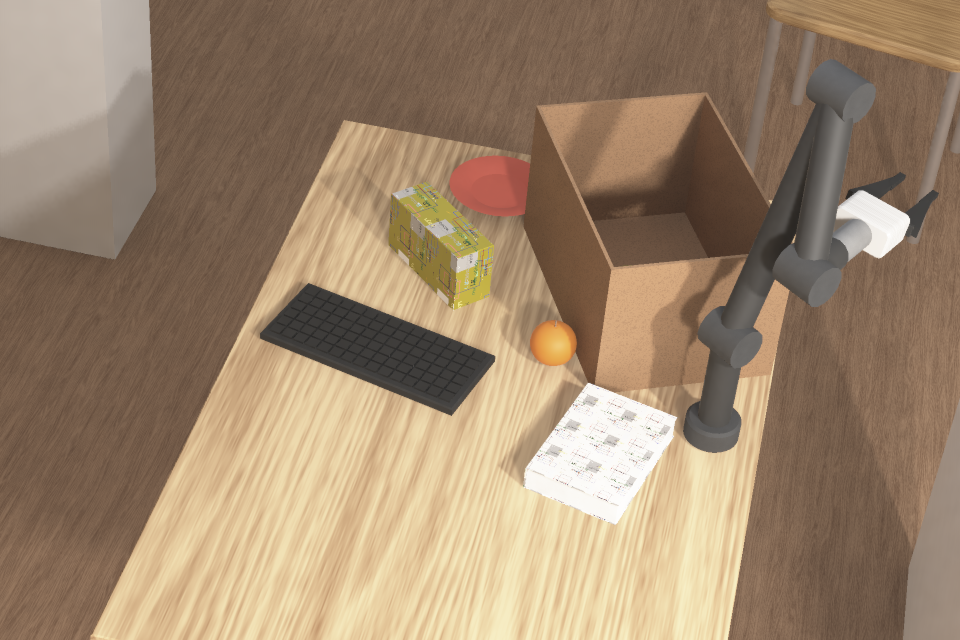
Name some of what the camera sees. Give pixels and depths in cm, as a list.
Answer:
- plate [492, 185]: 313.9 cm
- box [440, 245]: 287.7 cm

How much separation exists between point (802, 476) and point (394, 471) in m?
1.320

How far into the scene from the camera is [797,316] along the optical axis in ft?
13.512

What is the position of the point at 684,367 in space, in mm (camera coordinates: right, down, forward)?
(281, 65, 2801)

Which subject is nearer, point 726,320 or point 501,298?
point 726,320

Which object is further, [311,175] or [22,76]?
[311,175]

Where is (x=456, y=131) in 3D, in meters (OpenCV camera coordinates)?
(-0.052, -0.419, 4.529)

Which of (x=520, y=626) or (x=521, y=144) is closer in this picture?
(x=520, y=626)

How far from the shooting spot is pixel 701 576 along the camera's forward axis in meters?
2.548

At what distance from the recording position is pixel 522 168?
3165 mm

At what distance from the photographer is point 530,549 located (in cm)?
256.2

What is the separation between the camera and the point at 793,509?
3.695m

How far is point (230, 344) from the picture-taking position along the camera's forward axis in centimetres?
392.9

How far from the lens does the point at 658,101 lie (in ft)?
9.748

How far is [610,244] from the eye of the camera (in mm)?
3048

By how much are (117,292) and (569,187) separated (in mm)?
1485

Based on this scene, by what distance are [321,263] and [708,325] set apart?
63.5cm

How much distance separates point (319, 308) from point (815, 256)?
748 mm
